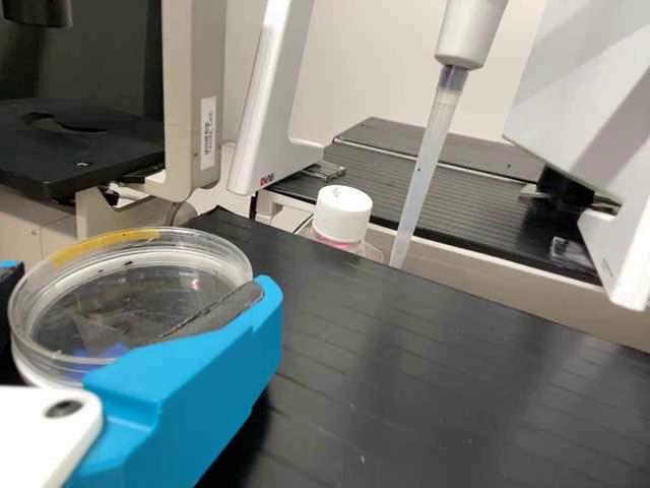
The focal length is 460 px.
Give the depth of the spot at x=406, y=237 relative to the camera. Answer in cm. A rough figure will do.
32 cm
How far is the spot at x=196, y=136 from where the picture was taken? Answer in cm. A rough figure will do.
32 cm
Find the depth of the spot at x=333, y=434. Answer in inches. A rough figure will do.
6 in
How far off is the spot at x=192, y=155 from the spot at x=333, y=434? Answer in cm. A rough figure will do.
22 cm
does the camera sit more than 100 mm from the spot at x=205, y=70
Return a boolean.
True
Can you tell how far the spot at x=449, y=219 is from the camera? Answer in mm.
390 mm
